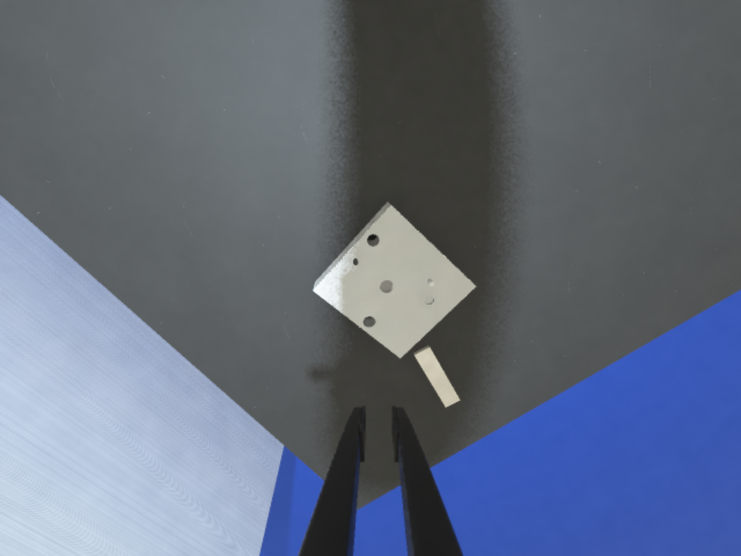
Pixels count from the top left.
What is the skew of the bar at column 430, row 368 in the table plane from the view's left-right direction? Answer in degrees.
~61 deg.
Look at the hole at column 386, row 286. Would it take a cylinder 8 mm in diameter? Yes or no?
Yes.
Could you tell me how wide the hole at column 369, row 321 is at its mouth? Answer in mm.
~15 mm.
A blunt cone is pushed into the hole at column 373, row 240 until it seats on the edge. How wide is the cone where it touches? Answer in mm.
~14 mm.
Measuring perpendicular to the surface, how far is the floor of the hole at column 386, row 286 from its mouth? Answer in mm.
~9 mm.
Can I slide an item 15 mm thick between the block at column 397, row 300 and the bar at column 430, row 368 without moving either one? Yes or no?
Yes.
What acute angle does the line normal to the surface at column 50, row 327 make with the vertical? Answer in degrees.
~90 deg.
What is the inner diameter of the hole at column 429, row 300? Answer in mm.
~11 mm.
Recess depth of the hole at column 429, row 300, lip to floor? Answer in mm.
~5 mm.
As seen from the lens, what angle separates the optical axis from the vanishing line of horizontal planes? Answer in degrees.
~70 deg.
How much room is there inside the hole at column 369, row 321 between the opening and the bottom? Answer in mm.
~22 mm.
